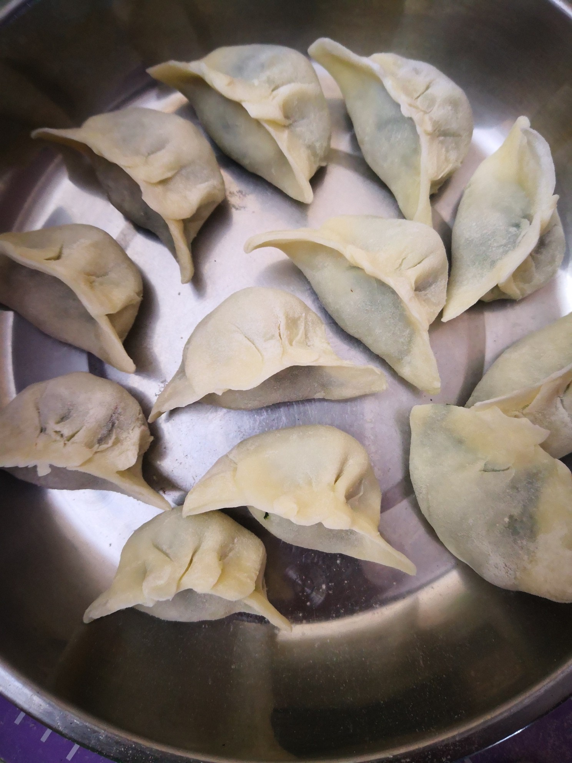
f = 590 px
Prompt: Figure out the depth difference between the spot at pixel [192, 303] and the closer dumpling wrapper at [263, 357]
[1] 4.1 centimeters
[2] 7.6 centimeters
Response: 1

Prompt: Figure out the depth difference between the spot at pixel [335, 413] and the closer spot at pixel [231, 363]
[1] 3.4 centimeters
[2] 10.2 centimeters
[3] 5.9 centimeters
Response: 1

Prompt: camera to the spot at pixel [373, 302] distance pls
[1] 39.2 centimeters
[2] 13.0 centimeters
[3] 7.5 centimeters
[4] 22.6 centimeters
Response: 4

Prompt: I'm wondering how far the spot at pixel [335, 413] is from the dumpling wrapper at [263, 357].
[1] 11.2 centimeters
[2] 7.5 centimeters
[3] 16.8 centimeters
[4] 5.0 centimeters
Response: 4

